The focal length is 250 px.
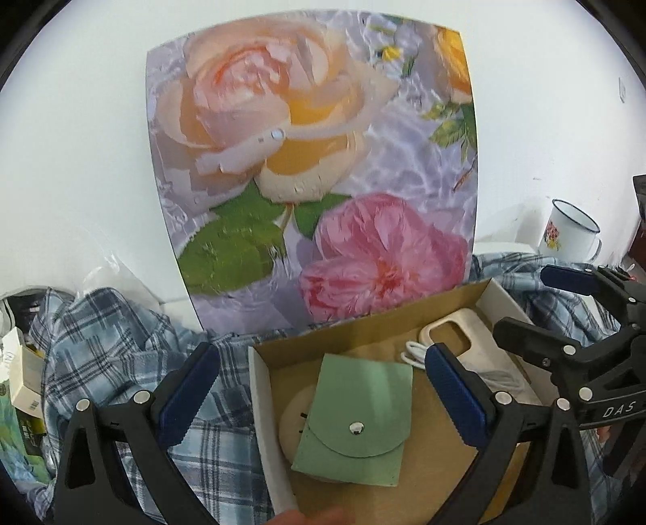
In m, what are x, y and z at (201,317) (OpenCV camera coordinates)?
(-0.121, 0.044, 0.225)

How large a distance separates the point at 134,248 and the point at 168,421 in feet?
0.85

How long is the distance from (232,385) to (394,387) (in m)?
0.13

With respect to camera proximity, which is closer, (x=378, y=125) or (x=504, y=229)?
(x=378, y=125)

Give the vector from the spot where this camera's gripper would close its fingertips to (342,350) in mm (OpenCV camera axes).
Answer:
(17, 32, 76)

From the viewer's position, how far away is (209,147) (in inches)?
6.36

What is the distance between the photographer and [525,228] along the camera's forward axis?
358 millimetres

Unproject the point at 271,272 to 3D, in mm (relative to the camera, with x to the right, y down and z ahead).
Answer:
(-45, 0, 215)

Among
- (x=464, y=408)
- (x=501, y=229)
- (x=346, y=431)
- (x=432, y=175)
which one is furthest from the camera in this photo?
(x=501, y=229)

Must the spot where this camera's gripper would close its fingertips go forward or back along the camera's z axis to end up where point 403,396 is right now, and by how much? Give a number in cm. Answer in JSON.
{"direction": "forward", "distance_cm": 2.4}

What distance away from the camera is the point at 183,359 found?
18.4 centimetres

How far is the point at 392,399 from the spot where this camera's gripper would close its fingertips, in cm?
7.7

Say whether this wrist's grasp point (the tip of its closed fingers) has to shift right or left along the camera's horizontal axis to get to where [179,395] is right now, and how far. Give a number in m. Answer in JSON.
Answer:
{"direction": "left", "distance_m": 0.049}

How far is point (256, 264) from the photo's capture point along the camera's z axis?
21.0 cm

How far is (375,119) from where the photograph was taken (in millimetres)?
169

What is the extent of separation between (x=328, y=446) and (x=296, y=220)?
170 millimetres

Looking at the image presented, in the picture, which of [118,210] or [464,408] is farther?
[118,210]

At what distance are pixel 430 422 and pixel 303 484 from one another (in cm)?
10.8

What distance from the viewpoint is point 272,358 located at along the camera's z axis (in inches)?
7.48

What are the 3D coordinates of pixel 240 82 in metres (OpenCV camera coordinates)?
(-0.064, -0.147, 0.142)

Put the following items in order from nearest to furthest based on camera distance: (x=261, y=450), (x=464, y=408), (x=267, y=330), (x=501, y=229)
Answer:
(x=464, y=408) < (x=261, y=450) < (x=267, y=330) < (x=501, y=229)

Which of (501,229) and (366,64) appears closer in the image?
(366,64)

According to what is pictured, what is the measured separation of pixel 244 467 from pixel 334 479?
7.3 centimetres

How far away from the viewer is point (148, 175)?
18.8 centimetres

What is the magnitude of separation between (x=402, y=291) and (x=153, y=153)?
0.27 m

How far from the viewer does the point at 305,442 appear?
13.6 centimetres

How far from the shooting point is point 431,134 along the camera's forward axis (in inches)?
7.04
